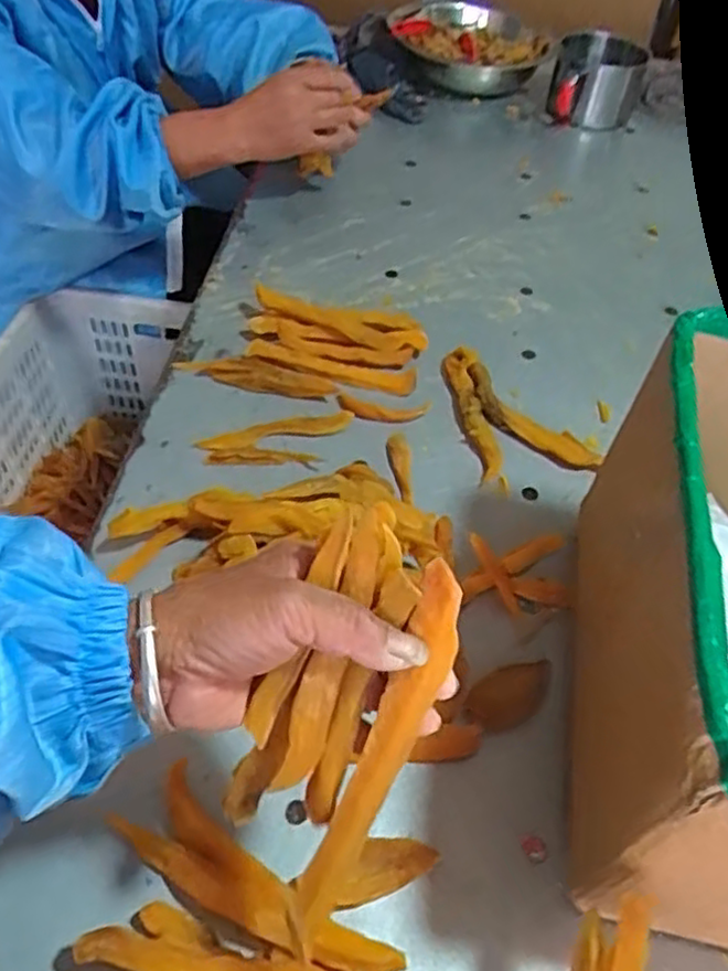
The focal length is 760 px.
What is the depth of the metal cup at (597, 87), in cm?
109.4
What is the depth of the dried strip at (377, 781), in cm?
34.3
